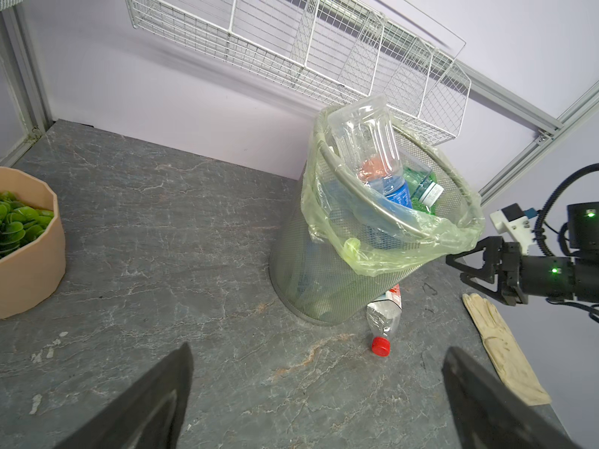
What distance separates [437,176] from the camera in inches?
16.64

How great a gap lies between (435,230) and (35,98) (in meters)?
0.72

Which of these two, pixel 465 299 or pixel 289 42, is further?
pixel 465 299

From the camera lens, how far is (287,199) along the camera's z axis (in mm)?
656

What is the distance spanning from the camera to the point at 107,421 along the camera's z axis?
66 millimetres

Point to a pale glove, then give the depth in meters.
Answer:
[504,350], 0.592 meters

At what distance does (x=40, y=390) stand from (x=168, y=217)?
0.27m

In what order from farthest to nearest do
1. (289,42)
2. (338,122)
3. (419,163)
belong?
(289,42) → (419,163) → (338,122)

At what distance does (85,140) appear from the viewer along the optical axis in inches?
20.87

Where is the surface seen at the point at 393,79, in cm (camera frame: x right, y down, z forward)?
(21.4, -30.8, 55.9)

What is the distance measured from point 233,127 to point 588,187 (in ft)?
2.95

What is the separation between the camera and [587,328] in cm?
55.9

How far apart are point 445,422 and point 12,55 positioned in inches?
37.62

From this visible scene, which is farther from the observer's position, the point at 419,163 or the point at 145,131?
the point at 145,131

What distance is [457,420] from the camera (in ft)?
0.27

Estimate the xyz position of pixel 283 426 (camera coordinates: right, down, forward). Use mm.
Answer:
(-20, 263, 357)

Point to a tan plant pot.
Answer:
(6, 272)

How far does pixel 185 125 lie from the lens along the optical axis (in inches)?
23.15

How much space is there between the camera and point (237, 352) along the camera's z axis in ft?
1.29
